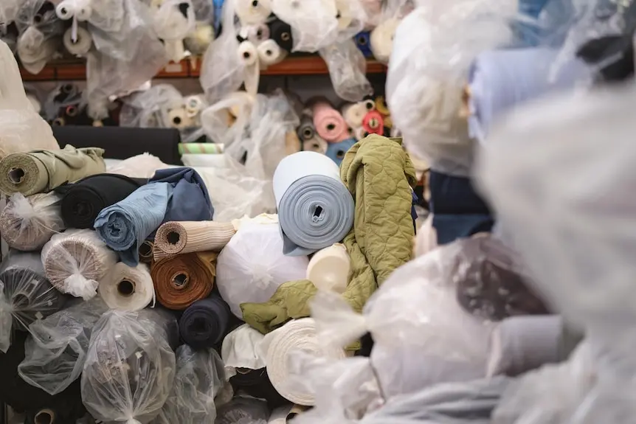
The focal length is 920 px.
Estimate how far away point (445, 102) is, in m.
2.020
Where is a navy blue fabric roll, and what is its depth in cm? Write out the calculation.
Pixel: (205, 322)
Edge pixels: (186, 343), (225, 302)
Span in the image = √((225 - 186)² + (343 - 302)²) = 57 px
True span ≈ 18.5 cm
Depth = focal length × true span / span in the image = 920 × 18.5 / 57 = 298.6 cm
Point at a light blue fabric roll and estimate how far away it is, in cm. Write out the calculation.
Pixel: (311, 203)
Edge pixels: (305, 152), (316, 250)
Span in the image = √((316 - 305)² + (250 - 152)²) = 99 px
True span ≈ 31.9 cm
Depth = focal length × true span / span in the image = 920 × 31.9 / 99 = 296.4 cm
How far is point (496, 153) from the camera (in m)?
1.736
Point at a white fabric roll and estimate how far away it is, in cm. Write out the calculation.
Pixel: (255, 266)
Edge pixels: (220, 295), (282, 244)
Span in the image = √((282 - 220)² + (295 - 244)²) = 80 px
True span ≈ 26.5 cm
Depth = focal length × true span / span in the image = 920 × 26.5 / 80 = 304.8 cm
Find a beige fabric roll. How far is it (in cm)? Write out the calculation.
Pixel: (191, 237)
Edge pixels: (154, 243), (235, 230)
Span in the image = √((235 - 154)² + (243 - 230)²) = 82 px
True span ≈ 26.5 cm
Depth = focal length × true span / span in the image = 920 × 26.5 / 82 = 297.3 cm
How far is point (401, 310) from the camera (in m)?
2.035
